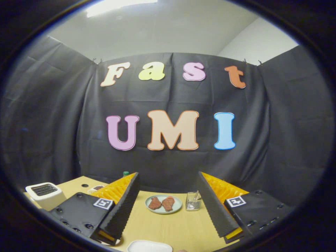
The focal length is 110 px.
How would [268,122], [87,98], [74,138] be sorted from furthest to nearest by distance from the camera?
[87,98]
[74,138]
[268,122]

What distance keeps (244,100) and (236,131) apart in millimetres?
293

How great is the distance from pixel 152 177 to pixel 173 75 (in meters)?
0.90

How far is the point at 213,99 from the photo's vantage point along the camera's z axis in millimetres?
763

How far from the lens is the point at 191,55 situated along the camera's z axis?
0.83m

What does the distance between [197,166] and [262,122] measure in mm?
623

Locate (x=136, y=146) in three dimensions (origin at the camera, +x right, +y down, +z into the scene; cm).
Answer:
(-22.6, 16.5, 78.2)

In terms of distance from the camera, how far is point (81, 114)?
839 millimetres

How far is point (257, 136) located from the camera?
64.1 centimetres

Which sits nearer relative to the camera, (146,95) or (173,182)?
(173,182)

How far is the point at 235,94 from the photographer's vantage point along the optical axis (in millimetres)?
740

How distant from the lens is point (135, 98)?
826 millimetres

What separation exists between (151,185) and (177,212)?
374 millimetres

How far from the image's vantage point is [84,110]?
84.5 centimetres

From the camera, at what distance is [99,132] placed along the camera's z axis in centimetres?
81.9

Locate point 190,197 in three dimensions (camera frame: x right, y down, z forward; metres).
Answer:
(0.122, 0.459, 0.524)

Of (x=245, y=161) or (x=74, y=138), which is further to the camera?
(x=74, y=138)
